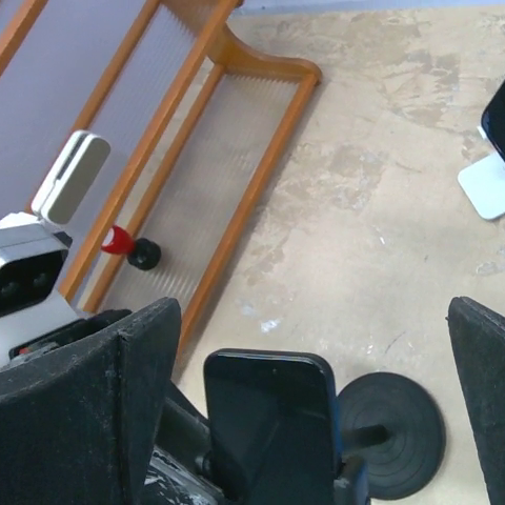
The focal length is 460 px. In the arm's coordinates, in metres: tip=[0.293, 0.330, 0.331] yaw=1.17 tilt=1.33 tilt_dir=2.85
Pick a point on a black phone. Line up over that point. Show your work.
Black phone: at (271, 397)
Going straight down, the gripper lands at: (455, 405)
Offset right in the picture ≈ -0.051 m
Offset up in the picture ≈ -0.020 m
Picture right, in the arm's axes = (cos(yaw), sin(yaw)) = (cos(1.17), sin(1.17)) = (0.390, 0.921)
Picture up, in the arm's axes = (-sin(yaw), cos(yaw)) = (-0.921, 0.390)
Move = offset right × picture right + offset up × picture up = -0.051 × (0.390, 0.921) + (-0.020) × (-0.921, 0.390) = (-0.001, -0.055) m
New position = tip + move = (0.293, 0.330) + (-0.001, -0.055) = (0.292, 0.275) m
Distance to move = √((-0.001)² + (-0.055)²) = 0.055 m
Lined up before the move (within 0.02 m)? 0.055 ≥ 0.02, so no
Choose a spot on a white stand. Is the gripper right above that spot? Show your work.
White stand: at (498, 189)
Going straight down, the gripper lands at: (455, 405)
Offset right in the picture ≈ 0.068 m
Offset up in the picture ≈ 0.204 m
Picture right, in the arm's axes = (cos(yaw), sin(yaw)) = (cos(1.17), sin(1.17)) = (0.390, 0.921)
Picture up, in the arm's axes = (-sin(yaw), cos(yaw)) = (-0.921, 0.390)
Move = offset right × picture right + offset up × picture up = 0.068 × (0.390, 0.921) + 0.204 × (-0.921, 0.390) = (-0.161, 0.142) m
New position = tip + move = (0.293, 0.330) + (-0.161, 0.142) = (0.132, 0.472) m
Distance to move = √((-0.161)² + 0.142²) = 0.215 m
Lined up (within 0.02 m)? 0.215 ≥ 0.02, so no
